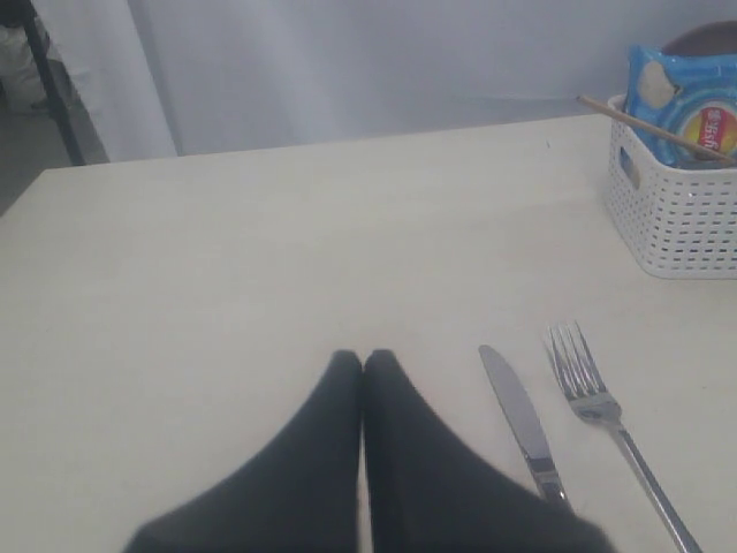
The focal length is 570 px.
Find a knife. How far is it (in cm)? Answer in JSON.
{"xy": [525, 422], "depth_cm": 32.0}
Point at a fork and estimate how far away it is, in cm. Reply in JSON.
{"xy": [605, 409], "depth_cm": 32.2}
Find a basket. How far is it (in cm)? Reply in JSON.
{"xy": [678, 212], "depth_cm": 38.6}
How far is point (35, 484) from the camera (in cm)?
32.7
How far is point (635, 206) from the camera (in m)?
0.43
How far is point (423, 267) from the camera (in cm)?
45.7
